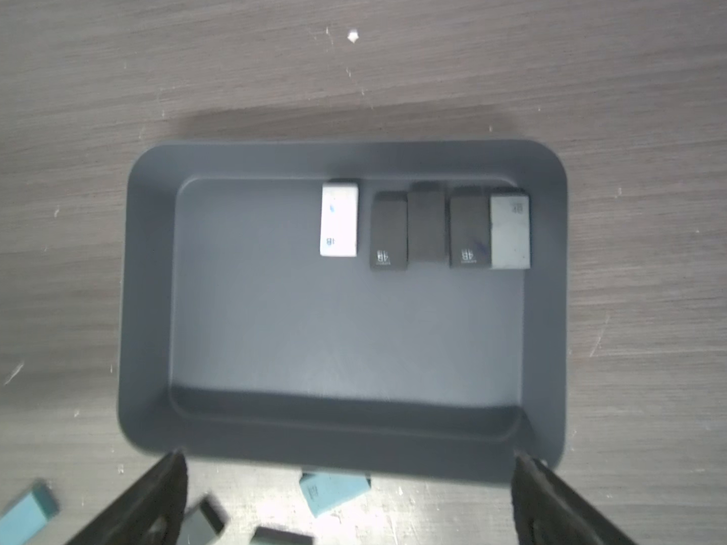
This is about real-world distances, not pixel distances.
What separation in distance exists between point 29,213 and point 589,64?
43.4 cm

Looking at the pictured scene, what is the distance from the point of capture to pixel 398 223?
9.25 inches

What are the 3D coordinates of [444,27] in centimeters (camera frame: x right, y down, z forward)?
(5.7, -16.3, 24.4)

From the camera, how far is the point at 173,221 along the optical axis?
25.5 cm

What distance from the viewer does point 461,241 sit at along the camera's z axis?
0.225 metres

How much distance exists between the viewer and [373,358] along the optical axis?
0.238 metres

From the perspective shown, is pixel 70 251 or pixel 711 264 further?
pixel 70 251

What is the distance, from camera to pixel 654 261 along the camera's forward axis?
228mm

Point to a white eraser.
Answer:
(338, 220)

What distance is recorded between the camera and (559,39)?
23.7 centimetres

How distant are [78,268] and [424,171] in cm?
27.7

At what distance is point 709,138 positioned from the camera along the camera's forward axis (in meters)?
0.226

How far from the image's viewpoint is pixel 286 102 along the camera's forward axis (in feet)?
0.831

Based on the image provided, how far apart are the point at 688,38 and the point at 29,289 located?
1.673 ft

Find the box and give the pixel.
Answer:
(333,332)

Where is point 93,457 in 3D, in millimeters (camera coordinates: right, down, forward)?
(-210, 134, 257)

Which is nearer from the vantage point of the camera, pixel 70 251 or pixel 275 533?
pixel 275 533

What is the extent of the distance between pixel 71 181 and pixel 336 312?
0.236 m
